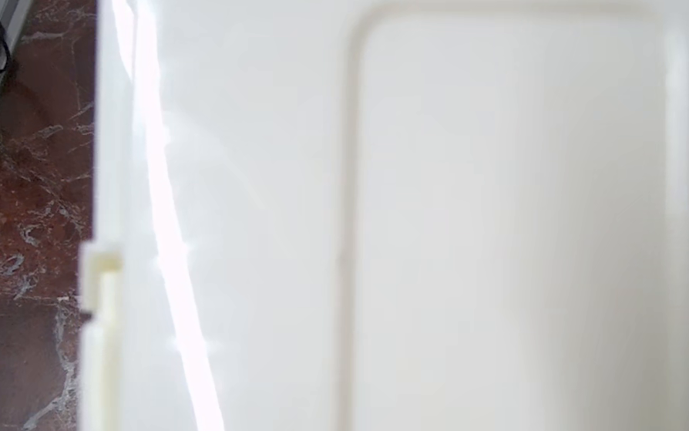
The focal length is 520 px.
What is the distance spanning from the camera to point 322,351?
5.0 centimetres

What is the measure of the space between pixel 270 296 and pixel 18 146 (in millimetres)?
477

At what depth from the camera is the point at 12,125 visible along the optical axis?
472 millimetres

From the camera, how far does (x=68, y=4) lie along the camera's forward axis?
0.544m

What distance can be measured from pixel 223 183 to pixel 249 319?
0.013 m

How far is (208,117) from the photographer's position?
0.056 metres

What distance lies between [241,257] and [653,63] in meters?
0.044

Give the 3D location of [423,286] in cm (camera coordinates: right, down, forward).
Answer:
(0.8, 0.6, 4.9)

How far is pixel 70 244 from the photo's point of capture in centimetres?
41.8

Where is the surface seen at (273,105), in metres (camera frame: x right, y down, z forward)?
(-0.006, -0.010, 0.054)

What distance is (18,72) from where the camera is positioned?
501 millimetres

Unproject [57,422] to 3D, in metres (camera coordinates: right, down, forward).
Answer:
(-0.179, 0.125, 0.352)

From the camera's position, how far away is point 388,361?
4.9 cm

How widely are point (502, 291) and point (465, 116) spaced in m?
0.016

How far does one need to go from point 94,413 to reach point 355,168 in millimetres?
35

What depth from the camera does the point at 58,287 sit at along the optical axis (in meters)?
0.401

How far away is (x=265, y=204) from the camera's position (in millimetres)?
53
